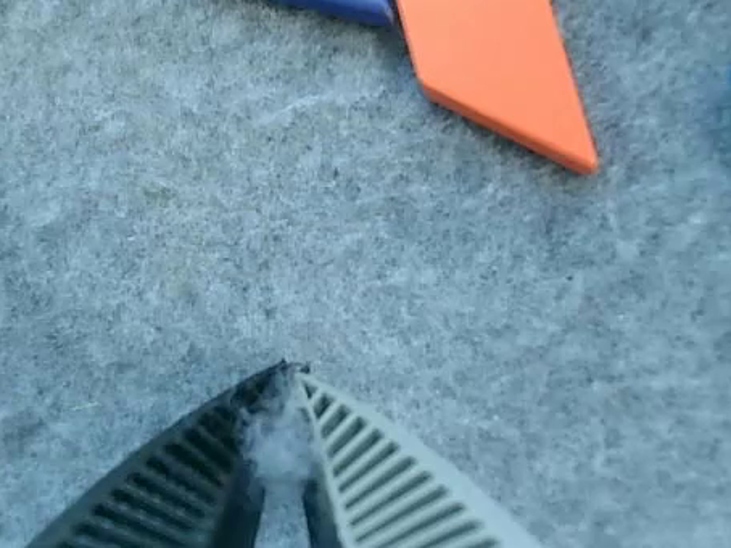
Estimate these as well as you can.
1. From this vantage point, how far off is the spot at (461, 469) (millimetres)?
In camera coordinates, the spot at (461, 469) has a depth of 133 millimetres.
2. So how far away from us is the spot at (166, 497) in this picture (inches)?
The camera sees the spot at (166, 497) at a depth of 3.7 inches.
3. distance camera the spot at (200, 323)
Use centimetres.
The estimated depth of the spot at (200, 323) from the camera is 14.6 centimetres.
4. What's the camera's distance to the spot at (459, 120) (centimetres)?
In camera coordinates, the spot at (459, 120) has a depth of 13.7 centimetres.
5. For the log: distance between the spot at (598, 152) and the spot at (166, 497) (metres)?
A straight line from the spot at (598, 152) to the spot at (166, 497) would be 0.092 metres long.
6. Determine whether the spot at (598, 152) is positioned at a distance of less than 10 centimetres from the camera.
no
